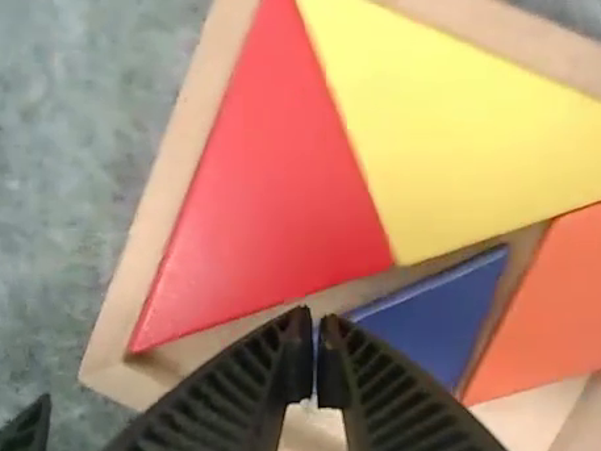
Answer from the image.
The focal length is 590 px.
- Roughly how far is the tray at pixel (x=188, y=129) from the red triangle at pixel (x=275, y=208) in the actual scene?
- 1 in
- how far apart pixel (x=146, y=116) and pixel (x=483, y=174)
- 3 in
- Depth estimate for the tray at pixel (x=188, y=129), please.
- 5 in
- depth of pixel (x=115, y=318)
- 6 in
